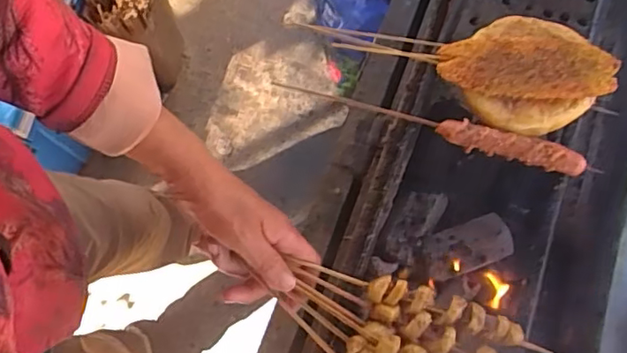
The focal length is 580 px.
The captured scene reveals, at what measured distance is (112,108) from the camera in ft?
1.287

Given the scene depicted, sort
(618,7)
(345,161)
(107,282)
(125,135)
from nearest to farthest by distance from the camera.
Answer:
1. (125,135)
2. (618,7)
3. (345,161)
4. (107,282)

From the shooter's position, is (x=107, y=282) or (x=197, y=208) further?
(x=107, y=282)

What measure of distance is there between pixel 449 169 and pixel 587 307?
171 millimetres

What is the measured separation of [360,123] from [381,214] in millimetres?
323

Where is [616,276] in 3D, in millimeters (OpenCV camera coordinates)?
(258, 85, 495)

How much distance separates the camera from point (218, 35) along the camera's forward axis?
1.387 m

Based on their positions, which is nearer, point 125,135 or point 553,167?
point 125,135

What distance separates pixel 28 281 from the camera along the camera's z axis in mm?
450

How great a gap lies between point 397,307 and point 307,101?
0.945 m

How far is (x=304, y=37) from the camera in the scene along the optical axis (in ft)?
4.446

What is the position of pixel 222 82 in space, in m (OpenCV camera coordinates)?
(-0.214, -0.220, 1.362)

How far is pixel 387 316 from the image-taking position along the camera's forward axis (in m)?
0.443

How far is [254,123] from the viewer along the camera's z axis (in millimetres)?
1325

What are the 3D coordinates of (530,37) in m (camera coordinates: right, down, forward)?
(0.187, -0.120, 0.501)

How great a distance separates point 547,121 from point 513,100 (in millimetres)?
32

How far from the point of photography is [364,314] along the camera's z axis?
1.471ft

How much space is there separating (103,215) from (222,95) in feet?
2.340

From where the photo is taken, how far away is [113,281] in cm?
123.6

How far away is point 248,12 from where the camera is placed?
1.406 m

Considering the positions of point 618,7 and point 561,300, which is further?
point 618,7

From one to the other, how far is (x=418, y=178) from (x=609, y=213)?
0.566 feet

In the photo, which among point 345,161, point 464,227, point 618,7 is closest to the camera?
point 464,227
